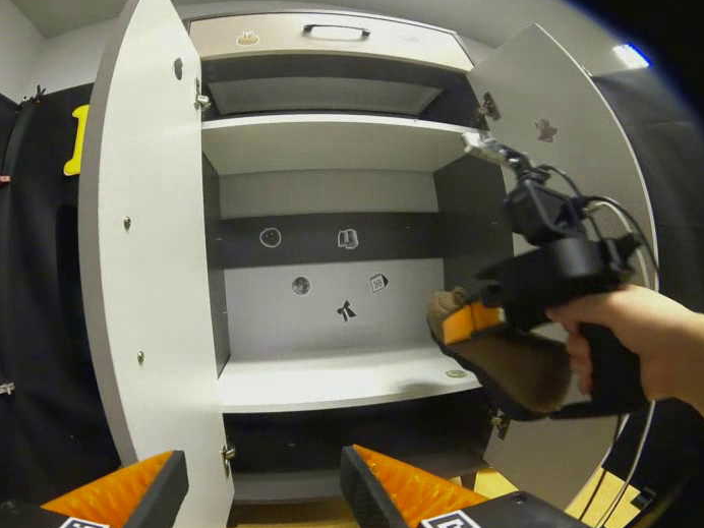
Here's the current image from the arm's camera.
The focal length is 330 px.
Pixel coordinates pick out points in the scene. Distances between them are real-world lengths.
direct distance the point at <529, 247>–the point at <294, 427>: 59.8 centimeters
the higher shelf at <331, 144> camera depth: 54.6 centimeters
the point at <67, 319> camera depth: 64.3 centimeters
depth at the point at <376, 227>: 71.4 centimeters
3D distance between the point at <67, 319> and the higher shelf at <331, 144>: 86.8 centimeters
